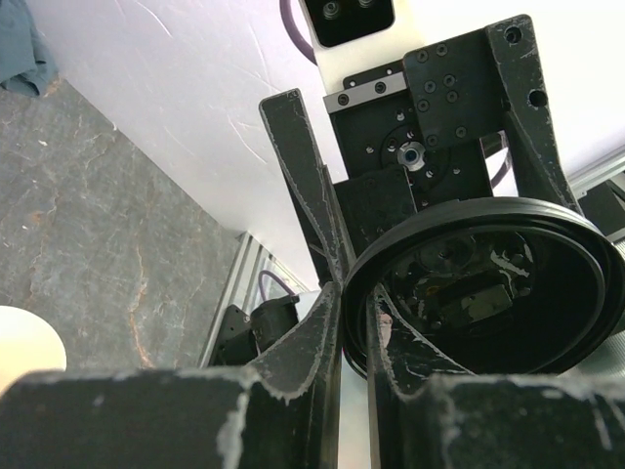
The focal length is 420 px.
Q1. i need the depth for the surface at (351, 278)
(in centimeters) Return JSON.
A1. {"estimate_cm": 12.4}

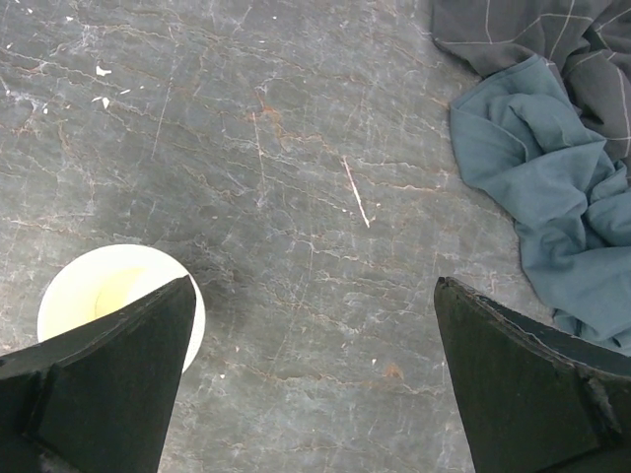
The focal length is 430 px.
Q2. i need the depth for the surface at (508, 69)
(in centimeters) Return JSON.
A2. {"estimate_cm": 41.6}

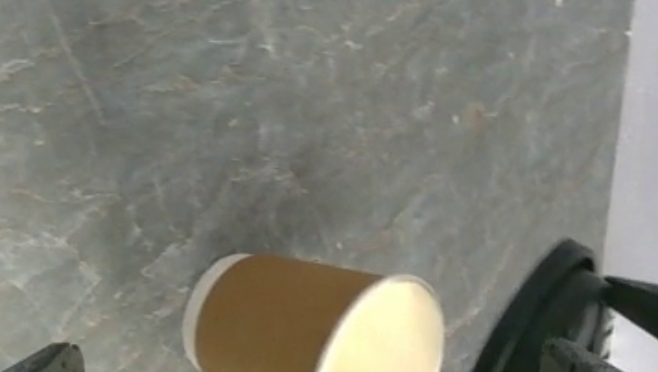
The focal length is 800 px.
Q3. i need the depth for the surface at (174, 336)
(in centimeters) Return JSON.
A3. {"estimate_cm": 35.3}

